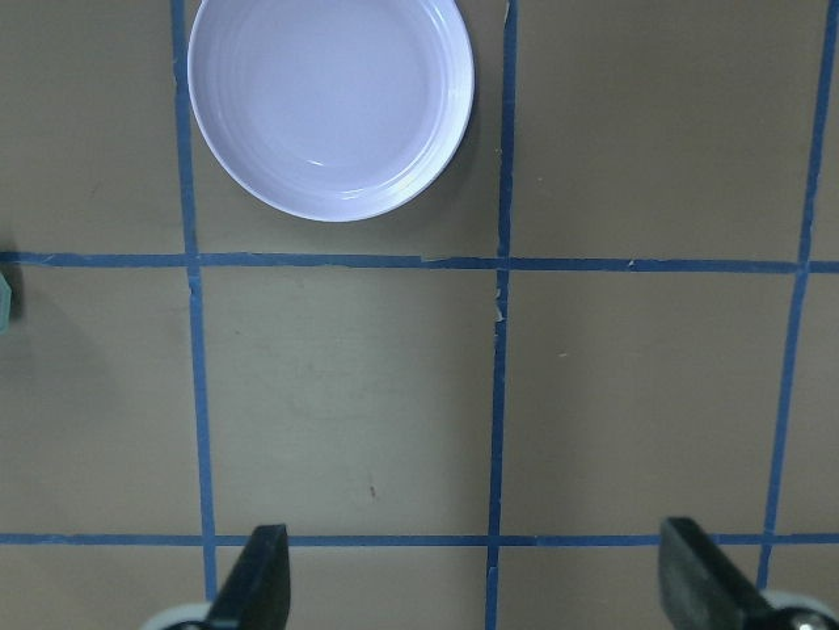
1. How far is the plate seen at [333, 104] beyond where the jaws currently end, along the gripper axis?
About 12.4 inches.
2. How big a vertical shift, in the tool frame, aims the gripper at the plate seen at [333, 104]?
Up by 7.2 inches.
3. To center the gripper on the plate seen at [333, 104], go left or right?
Left.
